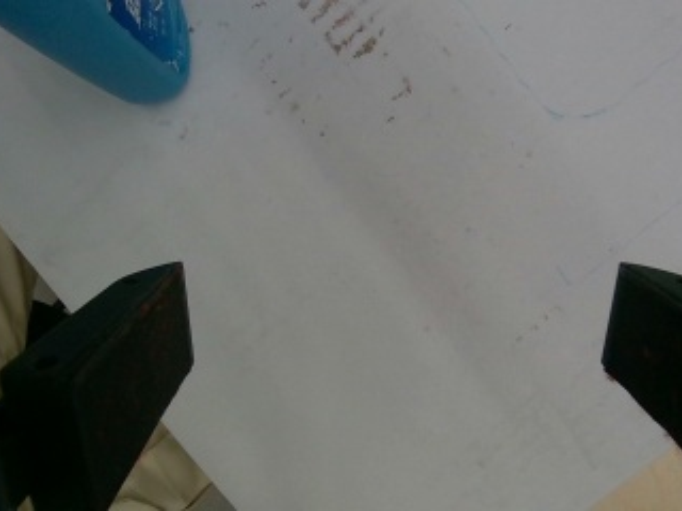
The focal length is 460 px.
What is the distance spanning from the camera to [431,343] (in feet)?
0.952

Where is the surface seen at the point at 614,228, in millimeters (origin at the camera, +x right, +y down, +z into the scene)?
(170, -17, 282)

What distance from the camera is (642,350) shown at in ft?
0.270

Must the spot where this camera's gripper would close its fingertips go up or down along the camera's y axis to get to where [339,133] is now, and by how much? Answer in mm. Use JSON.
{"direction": "up", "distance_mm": 82}

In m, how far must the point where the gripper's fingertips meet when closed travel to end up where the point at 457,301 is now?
0.187

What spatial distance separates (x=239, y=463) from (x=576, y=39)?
338 millimetres

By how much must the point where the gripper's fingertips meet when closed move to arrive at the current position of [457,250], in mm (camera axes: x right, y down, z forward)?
(60, -10, 174)

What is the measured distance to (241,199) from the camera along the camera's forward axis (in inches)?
11.36

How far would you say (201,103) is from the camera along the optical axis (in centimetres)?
28.6

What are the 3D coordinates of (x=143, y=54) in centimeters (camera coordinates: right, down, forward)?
(-9.9, -10.1, 23.4)

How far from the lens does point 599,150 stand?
0.279 m

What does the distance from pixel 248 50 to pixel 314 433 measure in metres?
0.243

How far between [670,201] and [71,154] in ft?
1.222

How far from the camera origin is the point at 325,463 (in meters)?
0.298

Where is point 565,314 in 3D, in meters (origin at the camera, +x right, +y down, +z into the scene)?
(0.141, 0.037, 0.286)

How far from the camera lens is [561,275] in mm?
285

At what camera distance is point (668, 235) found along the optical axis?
0.922 ft

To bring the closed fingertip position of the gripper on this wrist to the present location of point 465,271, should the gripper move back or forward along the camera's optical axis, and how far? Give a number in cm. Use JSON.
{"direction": "forward", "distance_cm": 17.4}

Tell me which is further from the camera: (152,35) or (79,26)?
(152,35)

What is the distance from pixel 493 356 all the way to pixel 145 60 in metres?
0.260

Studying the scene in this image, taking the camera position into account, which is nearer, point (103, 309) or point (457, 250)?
point (103, 309)

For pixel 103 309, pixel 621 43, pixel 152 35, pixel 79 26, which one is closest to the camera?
pixel 103 309

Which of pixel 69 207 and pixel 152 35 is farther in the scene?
pixel 69 207

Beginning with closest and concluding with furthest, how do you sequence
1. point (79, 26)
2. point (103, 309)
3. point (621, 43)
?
point (103, 309) < point (79, 26) < point (621, 43)

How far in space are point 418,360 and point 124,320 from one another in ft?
0.788

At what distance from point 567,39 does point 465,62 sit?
0.064 metres

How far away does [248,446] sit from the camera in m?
0.299
